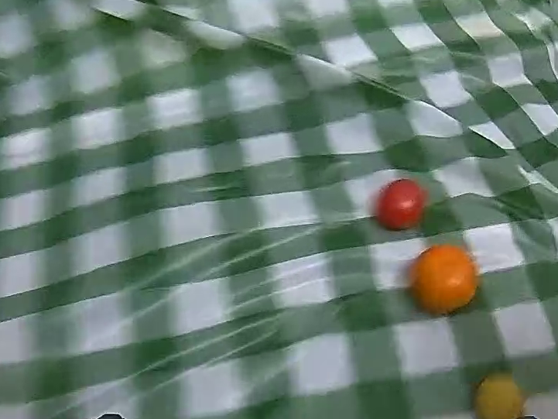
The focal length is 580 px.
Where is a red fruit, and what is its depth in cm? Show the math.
Position in the image: (401, 203)
Opposite edges: (400, 179), (400, 229)
Size in pixels = 229 - 179 = 50 px
Actual size ≈ 3.2 cm
Depth = focal length × actual size / size in pixels = 580 × 3.2 / 50 = 37.1 cm
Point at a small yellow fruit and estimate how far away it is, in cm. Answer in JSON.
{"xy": [500, 399], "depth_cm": 28.2}
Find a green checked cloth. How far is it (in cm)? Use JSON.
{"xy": [126, 35], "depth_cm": 40.5}
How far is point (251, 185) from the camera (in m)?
0.373
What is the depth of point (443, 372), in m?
0.306
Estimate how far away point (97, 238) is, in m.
0.350
